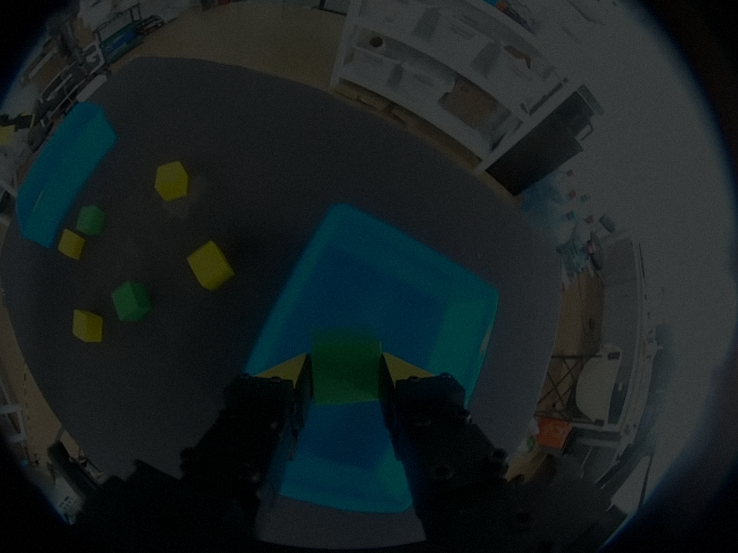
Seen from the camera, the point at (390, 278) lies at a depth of 239 millimetres.
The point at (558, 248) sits 1063 millimetres from the camera.
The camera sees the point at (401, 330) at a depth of 231 millimetres.
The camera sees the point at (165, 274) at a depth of 197 millimetres.
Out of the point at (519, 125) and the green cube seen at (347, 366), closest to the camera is the green cube seen at (347, 366).
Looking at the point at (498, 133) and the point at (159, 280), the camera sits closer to the point at (159, 280).
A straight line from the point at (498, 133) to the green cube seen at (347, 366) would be 1759 millimetres long.
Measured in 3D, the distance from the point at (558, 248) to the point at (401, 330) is 1434 millimetres.
